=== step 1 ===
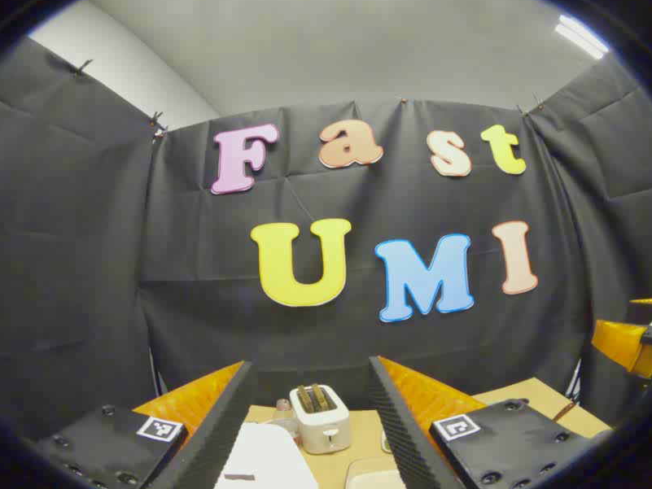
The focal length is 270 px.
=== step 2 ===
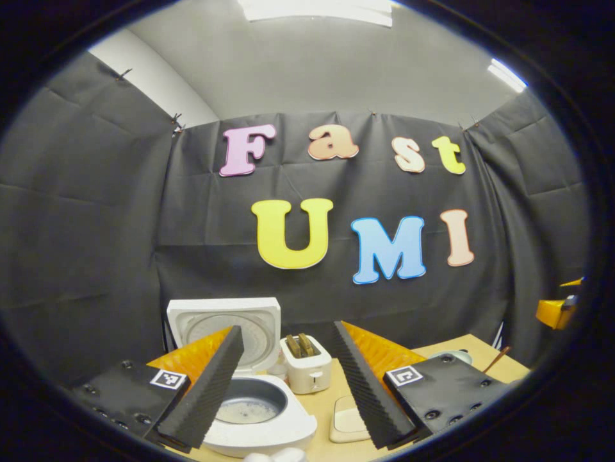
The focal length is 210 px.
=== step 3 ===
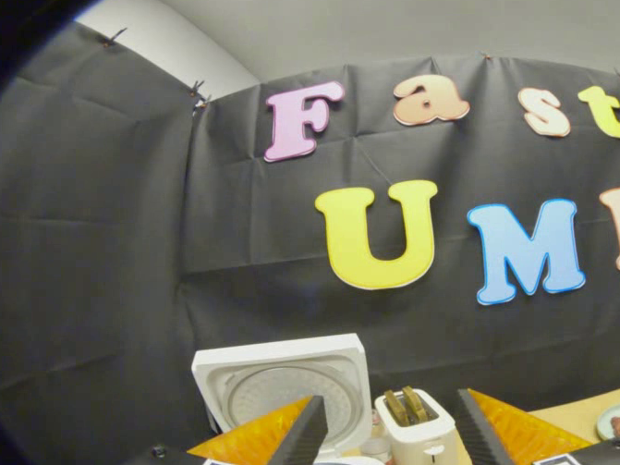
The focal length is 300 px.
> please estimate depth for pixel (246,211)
roughly 37.7 in
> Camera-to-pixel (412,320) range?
roughly 28.7 in
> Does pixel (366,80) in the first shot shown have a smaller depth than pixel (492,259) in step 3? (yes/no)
no
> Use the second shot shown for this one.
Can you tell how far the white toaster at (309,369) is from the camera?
roughly 18.1 in
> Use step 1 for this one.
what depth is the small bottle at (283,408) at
roughly 22.1 in
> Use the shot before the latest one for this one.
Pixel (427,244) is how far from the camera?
roughly 32.3 in
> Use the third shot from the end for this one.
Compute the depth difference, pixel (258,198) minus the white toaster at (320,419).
roughly 17.3 in
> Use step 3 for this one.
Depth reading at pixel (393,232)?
roughly 32.2 in
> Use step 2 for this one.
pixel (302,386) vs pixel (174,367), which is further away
pixel (302,386)
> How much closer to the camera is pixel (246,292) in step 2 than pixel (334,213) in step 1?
5.3 in
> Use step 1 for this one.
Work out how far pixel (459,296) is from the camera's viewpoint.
roughly 31.8 in
